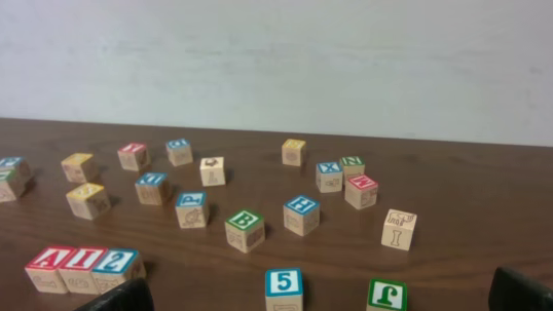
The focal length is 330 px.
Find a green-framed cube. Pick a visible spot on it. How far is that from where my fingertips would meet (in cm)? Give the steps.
Where the fingertips would meet: at (312, 305), depth ≈ 9.5 cm
Green-framed cube: at (384, 306), depth ≈ 25.7 cm
Forward = object depth − fingertip depth = 25.7 − 9.5 = 16.2 cm
Right of the fingertips ≈ 5.6 cm
Down from the fingertips ≈ 6.0 cm
Distance = √(forward² + right² + down²) = √(16.2² + 5.6² + 6.0²) = 18.2 cm
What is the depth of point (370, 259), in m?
0.342
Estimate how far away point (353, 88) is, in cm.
57.4
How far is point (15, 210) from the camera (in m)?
0.407
